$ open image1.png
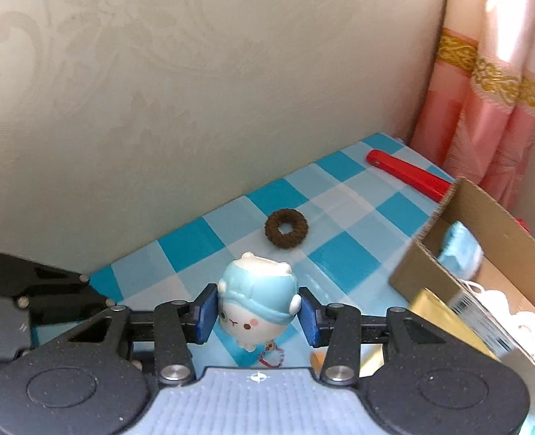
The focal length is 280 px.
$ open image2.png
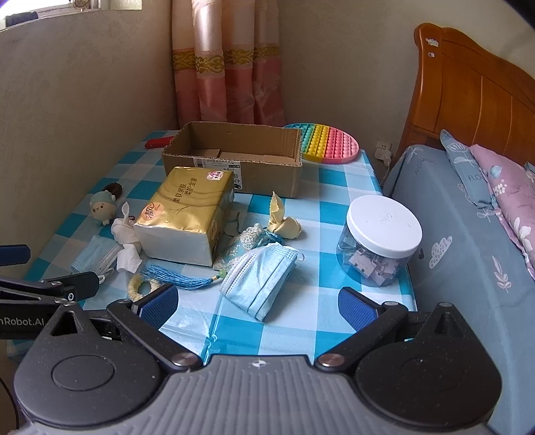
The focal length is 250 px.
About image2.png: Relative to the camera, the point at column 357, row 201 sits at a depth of 30cm.
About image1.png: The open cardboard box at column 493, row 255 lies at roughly 25cm from the camera.
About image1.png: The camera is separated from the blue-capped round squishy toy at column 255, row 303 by 12cm.
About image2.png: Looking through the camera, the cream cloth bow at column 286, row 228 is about 33cm away.
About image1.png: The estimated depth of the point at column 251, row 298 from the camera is 12cm.
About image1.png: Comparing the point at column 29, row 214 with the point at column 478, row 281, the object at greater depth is the point at column 478, row 281.
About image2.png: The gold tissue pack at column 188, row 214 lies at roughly 28cm from the camera.
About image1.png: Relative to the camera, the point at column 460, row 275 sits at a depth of 21cm.
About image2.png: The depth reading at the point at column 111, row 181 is 44cm.
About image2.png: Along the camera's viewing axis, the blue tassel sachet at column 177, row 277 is 29cm out.
